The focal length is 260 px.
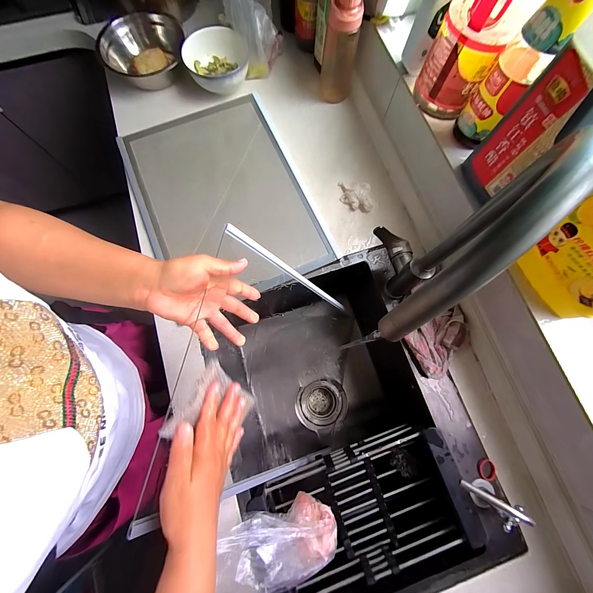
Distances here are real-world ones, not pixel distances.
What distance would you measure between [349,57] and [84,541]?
992mm

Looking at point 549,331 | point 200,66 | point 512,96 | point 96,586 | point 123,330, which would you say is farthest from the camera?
point 96,586

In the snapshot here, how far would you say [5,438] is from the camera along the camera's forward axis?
18.8cm

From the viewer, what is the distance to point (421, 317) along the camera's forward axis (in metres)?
0.19

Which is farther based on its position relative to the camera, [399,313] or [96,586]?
[96,586]

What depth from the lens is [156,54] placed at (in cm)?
66.7

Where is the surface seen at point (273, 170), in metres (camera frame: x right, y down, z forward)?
(-0.051, -0.281, 0.581)

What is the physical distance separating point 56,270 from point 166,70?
60.1 cm

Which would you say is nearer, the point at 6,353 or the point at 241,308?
the point at 6,353

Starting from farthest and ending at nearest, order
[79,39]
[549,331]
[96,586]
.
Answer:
[96,586] > [79,39] > [549,331]

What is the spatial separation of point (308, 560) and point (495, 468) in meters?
0.37

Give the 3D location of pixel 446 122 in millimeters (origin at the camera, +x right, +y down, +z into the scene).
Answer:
(272, -314, 469)

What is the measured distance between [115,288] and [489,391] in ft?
2.06

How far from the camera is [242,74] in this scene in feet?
1.97

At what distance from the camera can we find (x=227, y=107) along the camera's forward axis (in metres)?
0.65

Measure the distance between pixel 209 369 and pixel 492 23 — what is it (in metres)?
0.59

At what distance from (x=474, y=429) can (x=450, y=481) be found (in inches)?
4.00

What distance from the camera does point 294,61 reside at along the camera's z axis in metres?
0.67

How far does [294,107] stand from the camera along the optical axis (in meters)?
0.64

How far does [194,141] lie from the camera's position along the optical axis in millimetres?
613

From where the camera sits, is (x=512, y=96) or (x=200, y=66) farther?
(x=200, y=66)

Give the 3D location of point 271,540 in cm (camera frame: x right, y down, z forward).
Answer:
(-4.0, 38.9, 41.3)

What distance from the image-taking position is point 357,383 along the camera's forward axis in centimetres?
83.4
